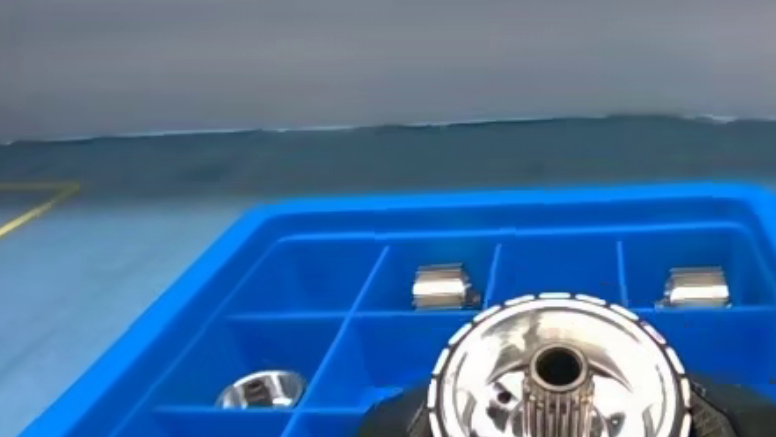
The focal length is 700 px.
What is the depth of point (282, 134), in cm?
60.3
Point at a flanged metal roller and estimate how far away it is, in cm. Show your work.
Pixel: (560, 397)
Edges: (431, 431), (688, 431)
Apparent span = 688 − 431 = 257 px
Actual span ≈ 3.2 cm
Distance = focal length × actual span / apparent span = 700 × 3.2 / 257 = 8.7 cm
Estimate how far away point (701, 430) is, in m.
0.085
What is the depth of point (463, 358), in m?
0.096
